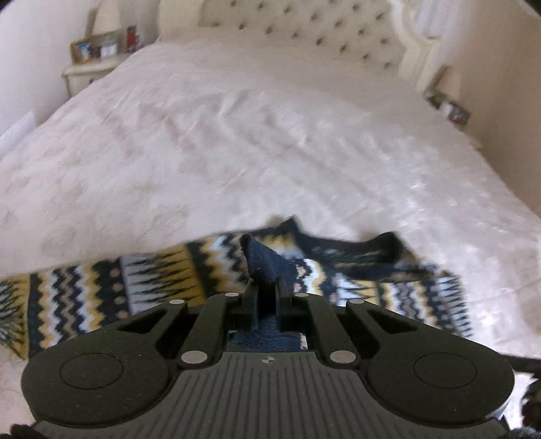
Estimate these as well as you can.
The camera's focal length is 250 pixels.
Operator: Quick sanity check: the point at column 343, row 266 more than 500 mm out from the camera?
(A) No
(B) Yes
Robot: (A) No
Operator: Please estimate how far the point at column 297, row 19 lies from the navy cuff near column 260, row 263.
(A) 1448 mm
(B) 651 mm
(C) 971 mm
Robot: (A) 1448 mm
Operator: Next, the distance between the point at column 463, row 321 and the point at column 468, row 215.
(A) 154 mm
(B) 601 mm
(C) 304 mm
(D) 1190 mm
Robot: (C) 304 mm
Operator: The point at column 218, row 274 or the navy cuff near column 260, row 263, which one's closer?
(A) the point at column 218, row 274
(B) the navy cuff near column 260, row 263
Robot: (B) the navy cuff near column 260, row 263
